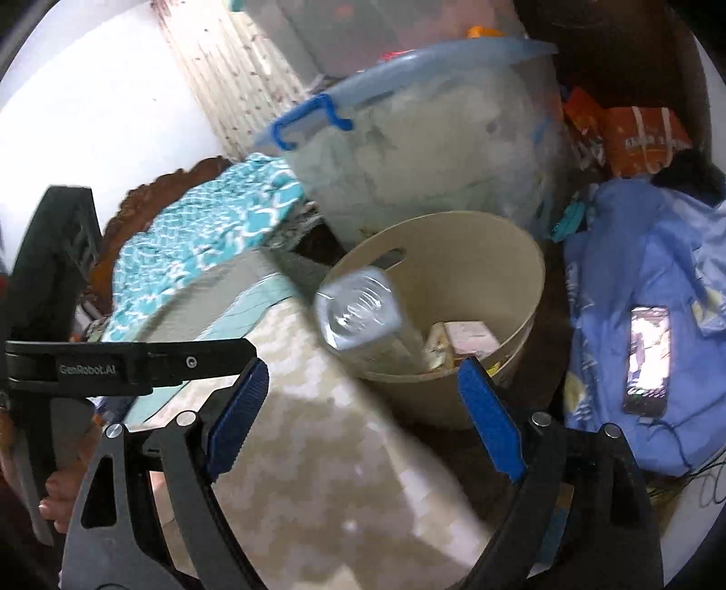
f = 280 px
Check which of the bin at pixel (513, 268) and the spot at pixel (558, 125) is farther from the camera.
The spot at pixel (558, 125) sits farther back.
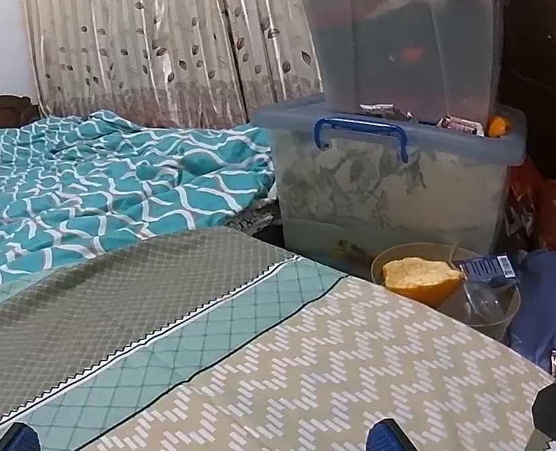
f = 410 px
Check which of the beige round bin at pixel (500, 315) and the blue carton at pixel (487, 268) is farther from the camera.
The blue carton sits farther back.
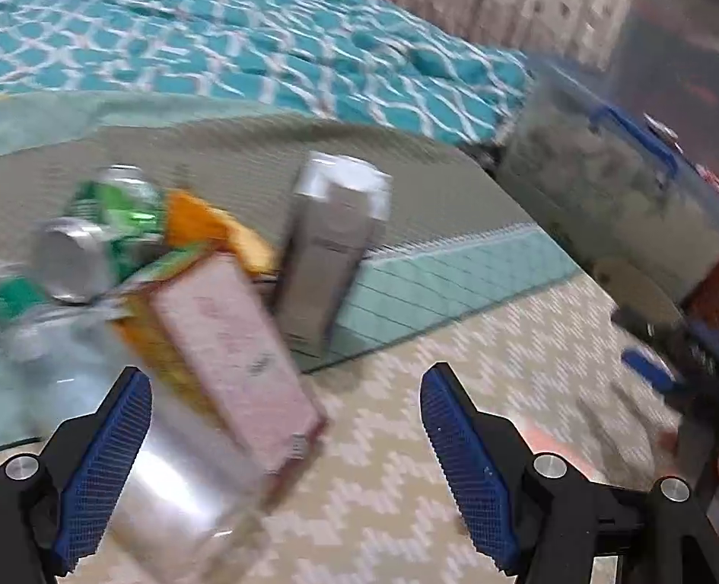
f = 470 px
Check which of the pink carton at pixel (238, 356) and the orange packet at pixel (217, 223) is farther from the camera.
The orange packet sits farther back.
